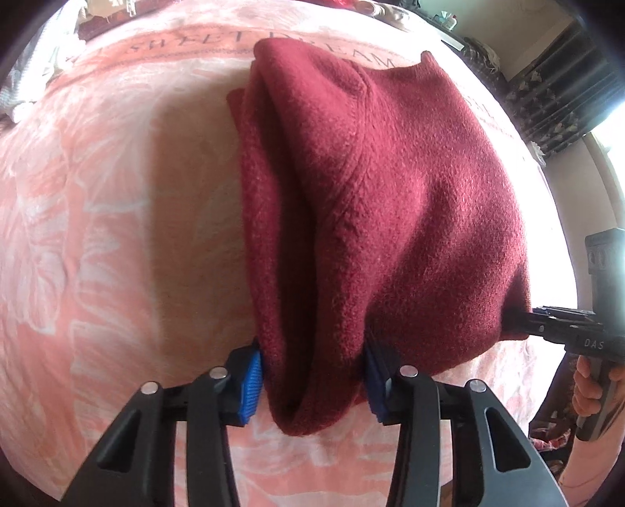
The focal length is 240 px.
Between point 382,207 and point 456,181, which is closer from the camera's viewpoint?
point 382,207

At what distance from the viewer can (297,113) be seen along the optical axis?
0.099m

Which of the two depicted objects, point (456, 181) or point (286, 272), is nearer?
point (286, 272)

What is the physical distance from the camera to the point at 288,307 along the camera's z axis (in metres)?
0.099

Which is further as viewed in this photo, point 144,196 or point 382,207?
point 144,196

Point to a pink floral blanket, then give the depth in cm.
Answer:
(116,195), 12.2 cm

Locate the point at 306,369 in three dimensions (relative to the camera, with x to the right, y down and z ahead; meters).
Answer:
(-0.002, 0.045, 0.098)

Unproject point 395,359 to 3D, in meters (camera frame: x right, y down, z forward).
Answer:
(0.032, 0.037, 0.084)

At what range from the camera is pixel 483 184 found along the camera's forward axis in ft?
0.448

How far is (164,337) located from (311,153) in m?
0.128

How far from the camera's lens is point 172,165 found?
0.139 meters

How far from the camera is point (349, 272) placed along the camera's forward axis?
9.4 cm

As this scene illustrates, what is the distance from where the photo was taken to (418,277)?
120mm

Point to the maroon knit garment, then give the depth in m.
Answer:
(390, 195), 0.110 m

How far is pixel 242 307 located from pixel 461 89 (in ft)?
1.859

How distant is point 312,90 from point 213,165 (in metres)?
0.085

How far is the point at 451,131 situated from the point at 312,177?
13.7 centimetres

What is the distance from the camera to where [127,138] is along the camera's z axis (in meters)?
0.131

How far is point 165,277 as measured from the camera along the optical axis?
12.4cm
